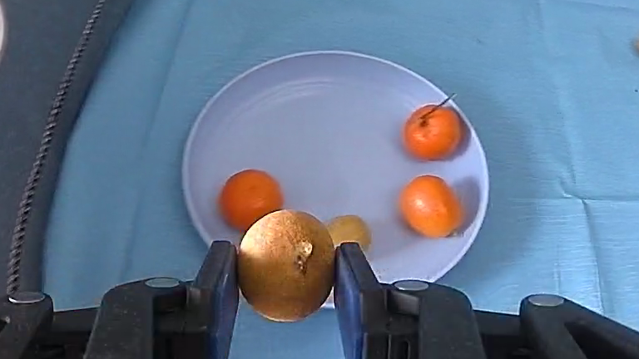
**Question:** Would you mind estimating how wide the small orange at <428, 206> is?
**Answer:** Something like 35 millimeters.

**Question:** How far is the small orange at <428, 206> from me, looking through this camera?
**Answer:** 375 millimeters.

**Question:** how far away is the pale blue plate at <317, 120> from the camera in this shot
**Answer:** I'd estimate 440 millimeters.

